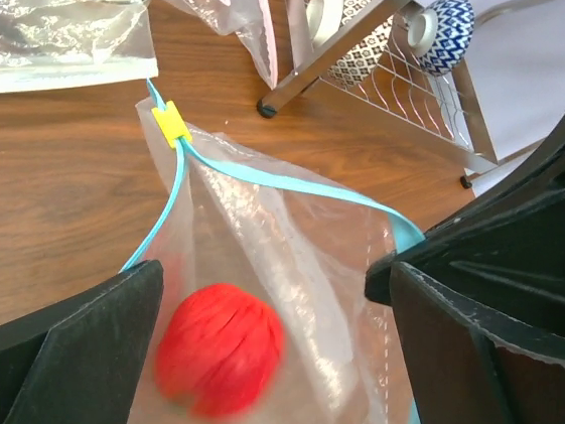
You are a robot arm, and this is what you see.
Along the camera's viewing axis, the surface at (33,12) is 24.4 cm out.
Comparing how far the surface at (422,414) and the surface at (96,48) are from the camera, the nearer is the surface at (422,414).
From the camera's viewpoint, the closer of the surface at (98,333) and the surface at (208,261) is the surface at (98,333).
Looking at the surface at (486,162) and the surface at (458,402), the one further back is the surface at (486,162).
